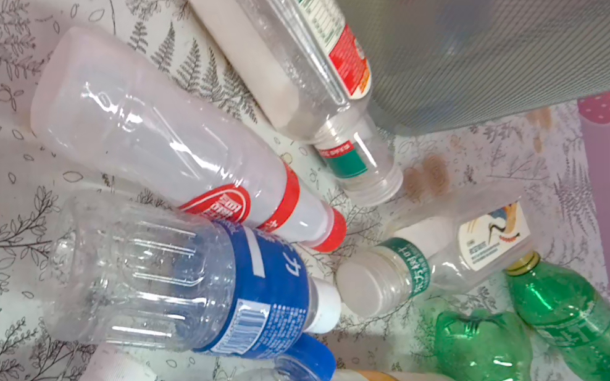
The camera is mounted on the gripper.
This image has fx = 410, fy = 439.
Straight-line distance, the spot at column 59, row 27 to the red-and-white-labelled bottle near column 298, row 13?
Approximately 13.4 cm.
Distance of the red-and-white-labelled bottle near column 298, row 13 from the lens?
Approximately 24.2 cm.
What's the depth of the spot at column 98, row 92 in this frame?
Approximately 14.9 cm.
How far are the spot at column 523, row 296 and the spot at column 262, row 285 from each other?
Approximately 37.1 cm.
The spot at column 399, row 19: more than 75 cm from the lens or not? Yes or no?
No.
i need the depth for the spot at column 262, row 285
Approximately 19.6 cm.
